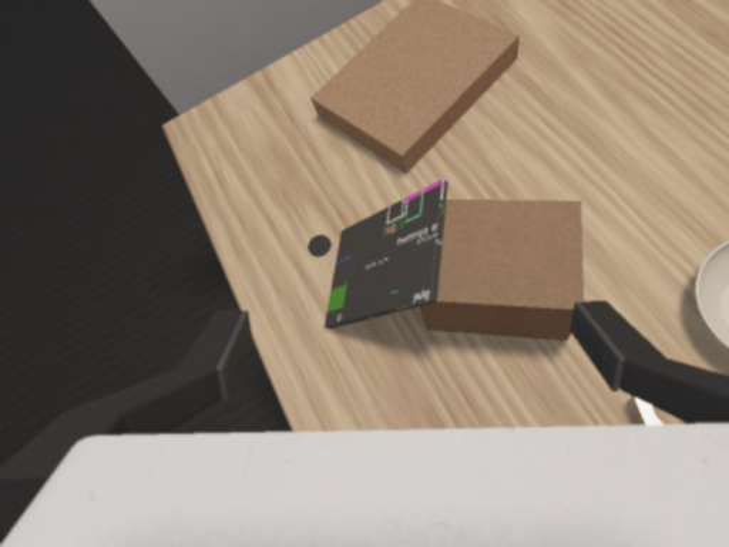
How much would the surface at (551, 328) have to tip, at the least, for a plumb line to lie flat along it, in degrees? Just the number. 0
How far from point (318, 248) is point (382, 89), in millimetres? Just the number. 154
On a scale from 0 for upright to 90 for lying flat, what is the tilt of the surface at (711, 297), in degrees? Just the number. 55
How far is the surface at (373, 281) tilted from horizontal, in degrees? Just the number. 40
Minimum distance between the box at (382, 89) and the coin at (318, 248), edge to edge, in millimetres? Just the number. 86
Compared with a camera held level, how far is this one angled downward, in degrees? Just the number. 63
